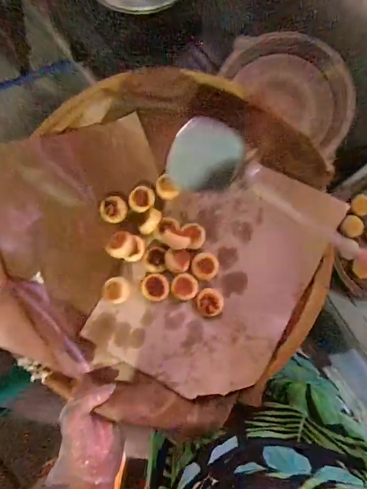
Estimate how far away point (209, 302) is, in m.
0.48
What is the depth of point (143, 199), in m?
0.50
